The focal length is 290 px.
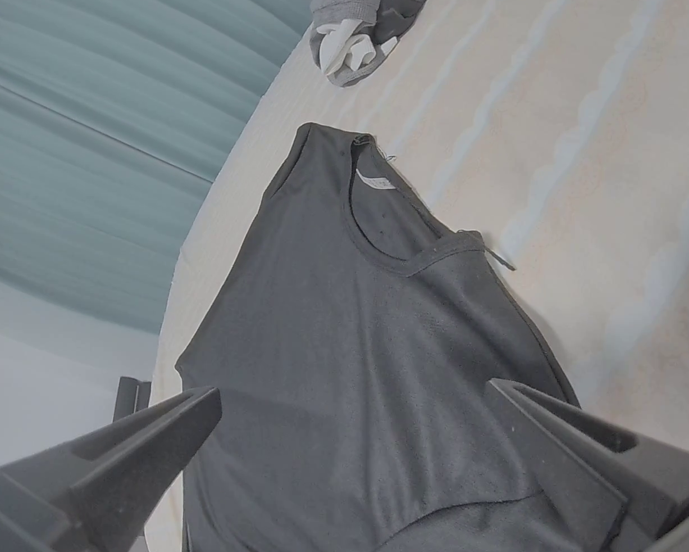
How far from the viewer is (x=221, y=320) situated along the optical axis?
0.47m

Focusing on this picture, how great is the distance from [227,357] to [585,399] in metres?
0.42

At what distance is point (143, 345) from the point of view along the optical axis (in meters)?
2.25

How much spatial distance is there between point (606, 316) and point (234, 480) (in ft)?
1.24

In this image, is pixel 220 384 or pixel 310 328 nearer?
pixel 310 328

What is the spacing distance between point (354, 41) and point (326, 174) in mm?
193

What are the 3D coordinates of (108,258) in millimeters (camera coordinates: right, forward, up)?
(-1694, 1738, 82)

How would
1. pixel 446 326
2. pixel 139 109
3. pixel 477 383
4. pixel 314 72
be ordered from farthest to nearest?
pixel 139 109 → pixel 314 72 → pixel 446 326 → pixel 477 383

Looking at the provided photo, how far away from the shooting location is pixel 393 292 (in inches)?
7.77

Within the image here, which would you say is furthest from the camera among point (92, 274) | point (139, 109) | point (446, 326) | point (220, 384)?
point (92, 274)

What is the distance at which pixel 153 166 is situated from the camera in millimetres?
1447

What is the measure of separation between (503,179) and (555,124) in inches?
1.82

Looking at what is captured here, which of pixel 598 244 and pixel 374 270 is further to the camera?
pixel 374 270

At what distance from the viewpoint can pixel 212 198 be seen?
1087 mm

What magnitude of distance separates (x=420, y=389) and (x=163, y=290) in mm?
2447

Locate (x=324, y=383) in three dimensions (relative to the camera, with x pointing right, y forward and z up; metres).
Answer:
(-0.016, 0.230, -0.087)

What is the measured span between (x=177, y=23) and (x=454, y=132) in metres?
1.65

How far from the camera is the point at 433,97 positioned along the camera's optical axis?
0.738ft

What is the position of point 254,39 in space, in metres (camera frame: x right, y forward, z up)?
(-0.475, 1.171, 1.203)

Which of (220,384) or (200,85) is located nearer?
(220,384)

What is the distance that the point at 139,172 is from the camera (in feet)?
4.72

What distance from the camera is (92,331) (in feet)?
6.47

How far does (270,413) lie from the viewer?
0.914 ft
